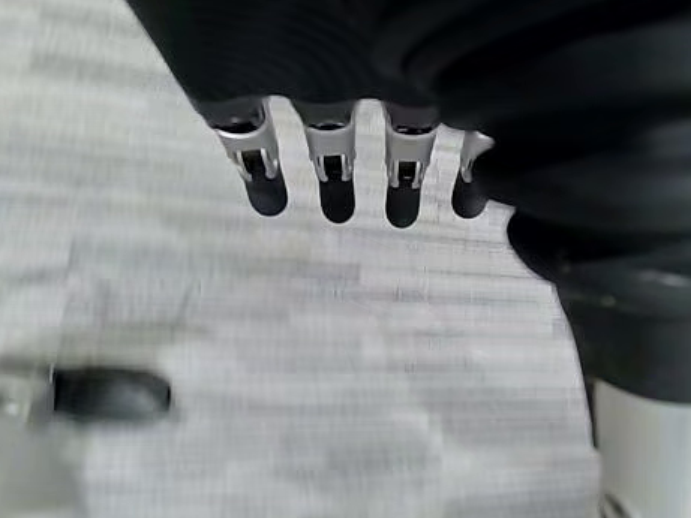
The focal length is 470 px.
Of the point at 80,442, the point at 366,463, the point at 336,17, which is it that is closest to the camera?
the point at 336,17

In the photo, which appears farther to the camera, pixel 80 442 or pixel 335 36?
pixel 80 442

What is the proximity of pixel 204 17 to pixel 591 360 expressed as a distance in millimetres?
71

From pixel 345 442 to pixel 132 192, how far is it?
1.342 ft

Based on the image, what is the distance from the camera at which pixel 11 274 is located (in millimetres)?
566

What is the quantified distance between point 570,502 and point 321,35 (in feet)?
2.543

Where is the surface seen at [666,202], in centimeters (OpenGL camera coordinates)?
(2.9, 0.5, -4.0)

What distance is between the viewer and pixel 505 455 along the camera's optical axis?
0.641m

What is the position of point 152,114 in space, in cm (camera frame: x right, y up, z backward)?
(-24.0, 18.1, -64.3)

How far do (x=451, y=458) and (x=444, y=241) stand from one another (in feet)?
1.014

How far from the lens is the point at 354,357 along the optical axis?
0.627 metres

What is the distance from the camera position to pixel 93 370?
56.3cm

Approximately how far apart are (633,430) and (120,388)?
0.580m

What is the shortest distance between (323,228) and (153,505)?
1.257 feet

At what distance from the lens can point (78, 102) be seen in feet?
2.060

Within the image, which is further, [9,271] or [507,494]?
[507,494]

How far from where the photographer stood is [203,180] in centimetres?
63.7

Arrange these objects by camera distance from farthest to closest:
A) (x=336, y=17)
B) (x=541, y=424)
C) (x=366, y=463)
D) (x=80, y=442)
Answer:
(x=541, y=424) > (x=366, y=463) > (x=80, y=442) > (x=336, y=17)

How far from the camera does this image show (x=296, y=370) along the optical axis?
60.9 centimetres

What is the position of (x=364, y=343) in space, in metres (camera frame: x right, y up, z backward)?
(0.027, -0.116, -0.634)

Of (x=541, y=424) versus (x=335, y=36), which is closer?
(x=335, y=36)

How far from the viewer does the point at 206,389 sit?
585 millimetres

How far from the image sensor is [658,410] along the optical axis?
0.181 feet
